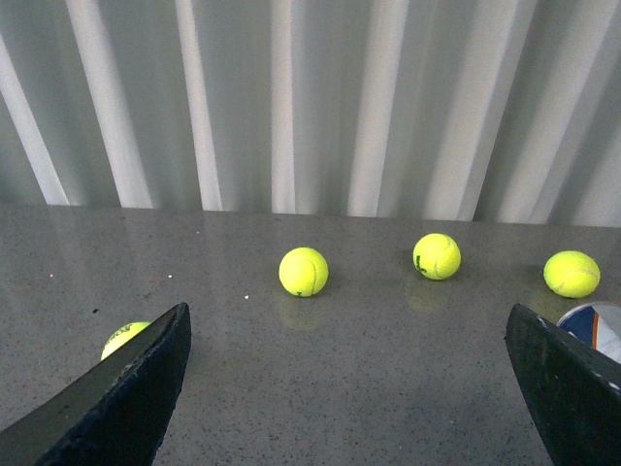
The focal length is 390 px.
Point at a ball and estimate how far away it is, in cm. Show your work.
Location: (572, 276)
Edges: (571, 250), (571, 297)
Span in pixels = 297 - 250 = 47 px
Physical span ~ 6.6 cm
Depth = focal length * physical span / span in pixels = 390 * 6.6 / 47 = 54.8 cm
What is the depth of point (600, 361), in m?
0.076
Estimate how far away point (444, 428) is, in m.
0.376
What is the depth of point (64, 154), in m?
0.700
